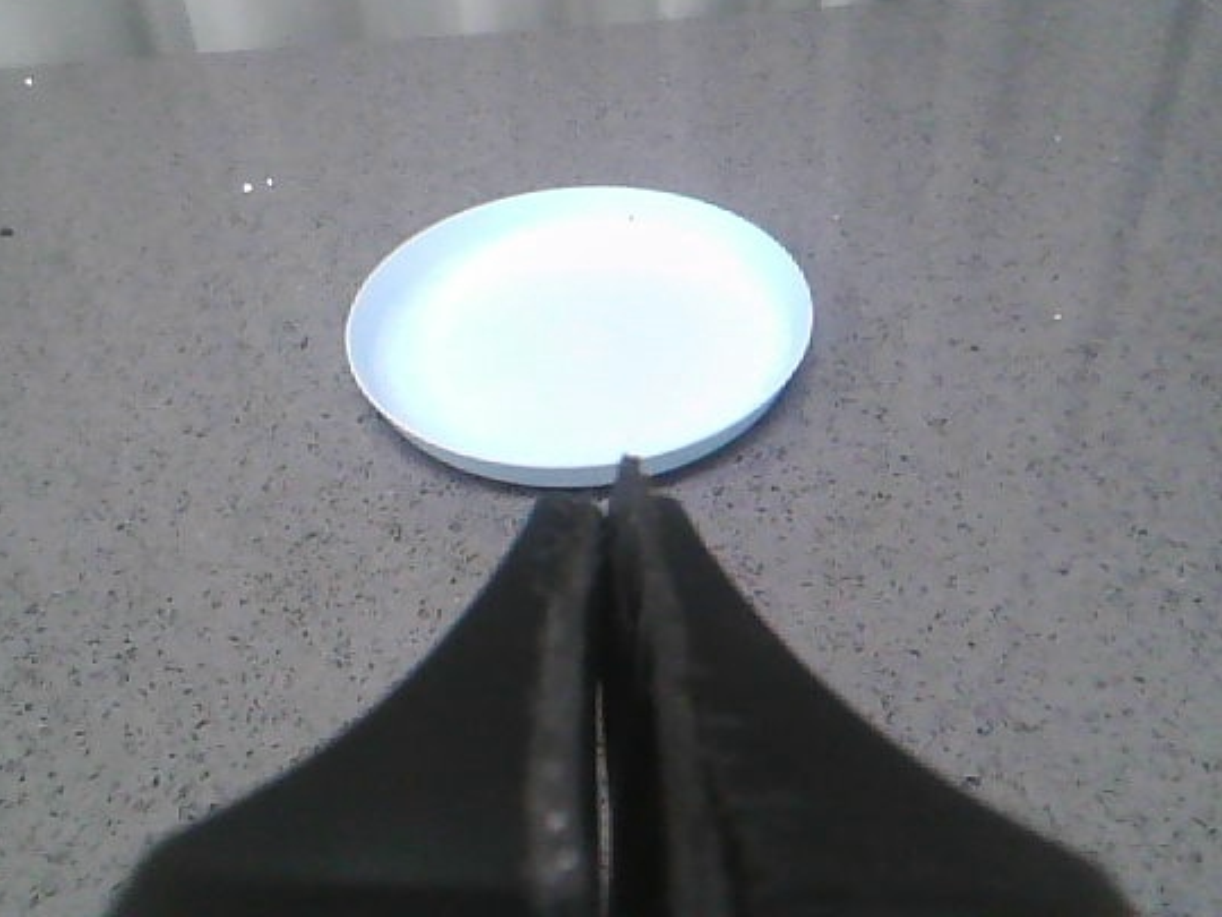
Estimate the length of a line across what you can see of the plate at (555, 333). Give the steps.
Real size ≈ 18.0 cm
Edge pixels: (347, 337), (809, 337)
Size in the image = 809 - 347 = 462 px
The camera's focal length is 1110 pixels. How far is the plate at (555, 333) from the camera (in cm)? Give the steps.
Distance from the camera = focal length × real size / size in the image = 1110 × 18.0 / 462 = 43.2 cm
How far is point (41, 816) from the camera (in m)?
0.304
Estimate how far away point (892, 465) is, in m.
0.392
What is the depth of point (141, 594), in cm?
36.5
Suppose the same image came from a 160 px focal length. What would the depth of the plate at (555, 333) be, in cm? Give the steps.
Distance from the camera = focal length × real size / size in the image = 160 × 18.0 / 462 = 6.2 cm
